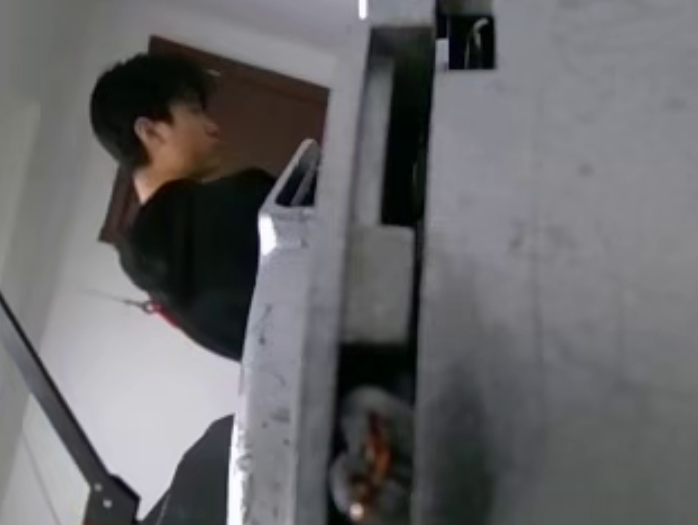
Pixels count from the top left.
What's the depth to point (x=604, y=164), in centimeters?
6.1 cm
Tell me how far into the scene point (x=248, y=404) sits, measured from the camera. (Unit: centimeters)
6.3 cm
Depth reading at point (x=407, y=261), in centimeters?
6.1 cm
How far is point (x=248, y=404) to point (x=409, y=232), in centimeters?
1.7 cm
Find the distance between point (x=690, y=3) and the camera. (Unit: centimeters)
6.8 cm
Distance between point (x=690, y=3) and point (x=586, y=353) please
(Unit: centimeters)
3.1 cm
